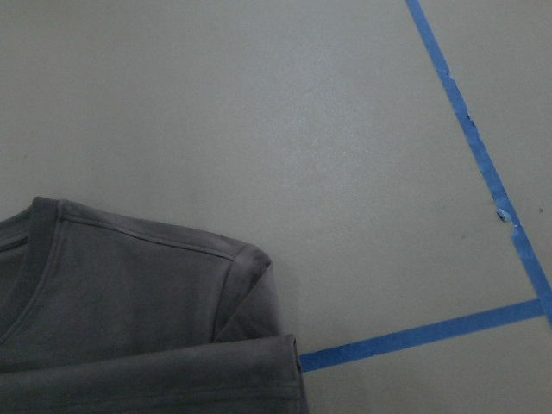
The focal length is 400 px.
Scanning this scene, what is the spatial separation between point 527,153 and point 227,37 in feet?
0.81

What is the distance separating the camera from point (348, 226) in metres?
0.27

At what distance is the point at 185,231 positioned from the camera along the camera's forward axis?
0.894 feet

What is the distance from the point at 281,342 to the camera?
0.22 meters

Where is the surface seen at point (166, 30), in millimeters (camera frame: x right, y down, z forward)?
(-94, -149, 339)

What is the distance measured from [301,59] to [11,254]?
0.841 feet

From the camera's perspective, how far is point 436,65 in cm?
30.9

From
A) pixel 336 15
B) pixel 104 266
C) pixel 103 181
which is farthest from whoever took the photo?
pixel 336 15

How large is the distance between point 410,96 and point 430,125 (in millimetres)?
29

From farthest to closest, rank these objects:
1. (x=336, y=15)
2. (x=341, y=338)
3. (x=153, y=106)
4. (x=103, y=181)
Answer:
(x=336, y=15), (x=153, y=106), (x=103, y=181), (x=341, y=338)

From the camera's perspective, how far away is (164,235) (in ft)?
0.90

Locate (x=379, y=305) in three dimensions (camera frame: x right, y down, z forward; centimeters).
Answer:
(6.3, 6.2, 24.7)

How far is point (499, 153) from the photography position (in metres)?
0.28

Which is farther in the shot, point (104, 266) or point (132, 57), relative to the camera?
point (132, 57)

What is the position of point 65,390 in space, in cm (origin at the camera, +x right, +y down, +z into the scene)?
(-12.4, 10.9, 23.3)

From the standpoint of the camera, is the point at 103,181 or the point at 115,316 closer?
the point at 115,316

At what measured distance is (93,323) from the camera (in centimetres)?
25.3

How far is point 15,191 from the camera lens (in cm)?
29.2

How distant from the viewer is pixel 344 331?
24.3cm

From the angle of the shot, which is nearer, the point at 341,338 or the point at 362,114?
the point at 341,338

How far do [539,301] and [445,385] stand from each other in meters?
0.08

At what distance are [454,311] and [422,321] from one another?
2.1cm

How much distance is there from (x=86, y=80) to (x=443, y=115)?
282mm
